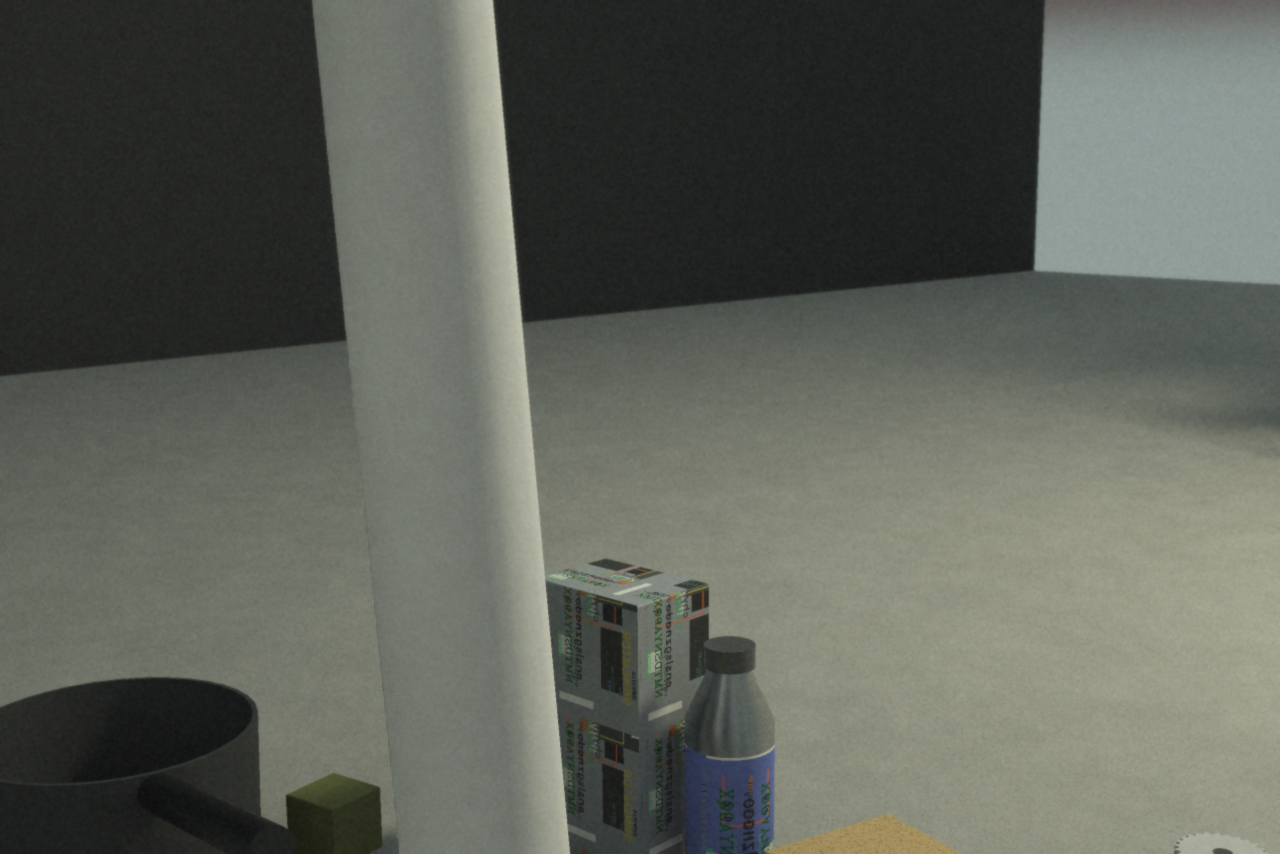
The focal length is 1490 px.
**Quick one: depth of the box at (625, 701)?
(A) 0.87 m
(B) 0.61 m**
A

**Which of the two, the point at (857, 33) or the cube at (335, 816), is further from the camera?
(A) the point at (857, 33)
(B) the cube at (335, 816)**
A

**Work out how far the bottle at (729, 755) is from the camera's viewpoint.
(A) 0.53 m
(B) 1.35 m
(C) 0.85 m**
C

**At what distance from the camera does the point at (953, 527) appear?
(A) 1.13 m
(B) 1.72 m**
B

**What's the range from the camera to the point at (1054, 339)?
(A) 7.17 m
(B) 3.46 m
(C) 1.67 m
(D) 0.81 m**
B

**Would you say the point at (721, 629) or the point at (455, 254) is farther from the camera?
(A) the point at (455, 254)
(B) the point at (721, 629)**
B

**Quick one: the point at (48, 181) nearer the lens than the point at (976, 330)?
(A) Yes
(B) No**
A

